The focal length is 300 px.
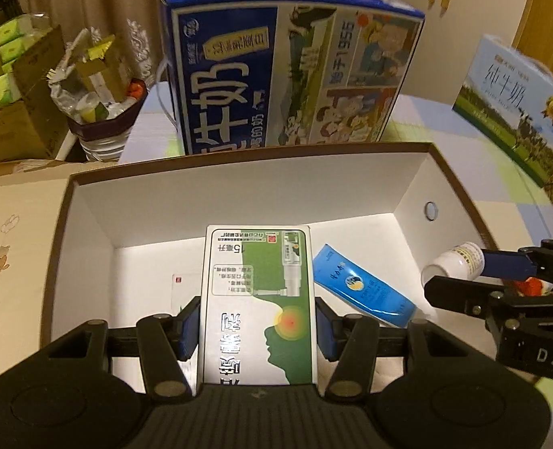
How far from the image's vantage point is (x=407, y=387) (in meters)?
0.054

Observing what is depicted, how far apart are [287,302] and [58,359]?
9.8 cm

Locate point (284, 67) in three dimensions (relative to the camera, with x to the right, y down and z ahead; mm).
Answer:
(9, -151, 262)

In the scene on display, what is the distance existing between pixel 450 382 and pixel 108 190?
257 millimetres

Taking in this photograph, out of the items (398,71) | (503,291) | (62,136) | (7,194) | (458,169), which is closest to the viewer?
(503,291)

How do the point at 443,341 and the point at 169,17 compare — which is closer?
the point at 443,341

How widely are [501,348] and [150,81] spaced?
165.7 cm

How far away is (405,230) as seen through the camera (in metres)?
0.338

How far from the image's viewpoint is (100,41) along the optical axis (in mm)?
760

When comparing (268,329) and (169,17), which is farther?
(169,17)

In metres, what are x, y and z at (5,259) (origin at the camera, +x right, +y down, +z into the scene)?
(-0.700, 0.088, 0.539)

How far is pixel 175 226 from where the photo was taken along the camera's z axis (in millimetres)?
287

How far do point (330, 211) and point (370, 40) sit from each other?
0.638ft

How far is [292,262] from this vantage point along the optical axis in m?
0.144

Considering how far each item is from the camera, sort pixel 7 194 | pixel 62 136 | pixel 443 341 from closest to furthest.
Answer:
pixel 443 341 → pixel 7 194 → pixel 62 136

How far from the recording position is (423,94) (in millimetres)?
941

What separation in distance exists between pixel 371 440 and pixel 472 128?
0.681 meters

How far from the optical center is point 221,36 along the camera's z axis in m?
0.212

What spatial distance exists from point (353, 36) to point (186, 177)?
0.216 m

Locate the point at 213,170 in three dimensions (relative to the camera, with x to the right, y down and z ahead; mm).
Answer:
(-51, -44, 239)

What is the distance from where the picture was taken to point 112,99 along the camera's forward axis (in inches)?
31.16

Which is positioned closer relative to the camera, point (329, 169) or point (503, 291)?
point (503, 291)

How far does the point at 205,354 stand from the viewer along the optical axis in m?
0.119
